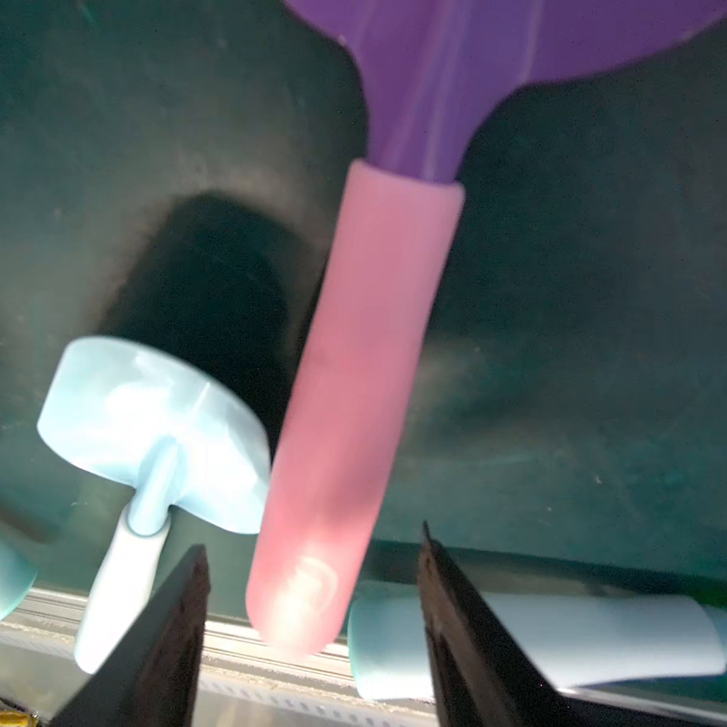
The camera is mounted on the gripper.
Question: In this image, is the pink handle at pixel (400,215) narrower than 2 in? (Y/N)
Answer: Y

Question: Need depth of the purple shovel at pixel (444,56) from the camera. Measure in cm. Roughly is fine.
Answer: 5

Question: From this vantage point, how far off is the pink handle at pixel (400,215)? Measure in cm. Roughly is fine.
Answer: 6

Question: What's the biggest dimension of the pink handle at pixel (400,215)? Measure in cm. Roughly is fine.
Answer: 9

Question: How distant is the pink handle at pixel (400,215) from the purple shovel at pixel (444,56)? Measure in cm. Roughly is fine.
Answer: 2

